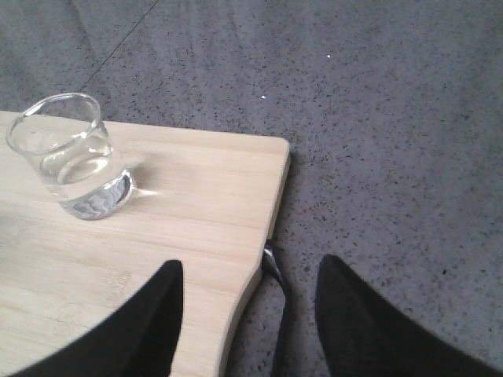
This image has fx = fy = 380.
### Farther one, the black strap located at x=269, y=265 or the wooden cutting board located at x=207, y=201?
The wooden cutting board

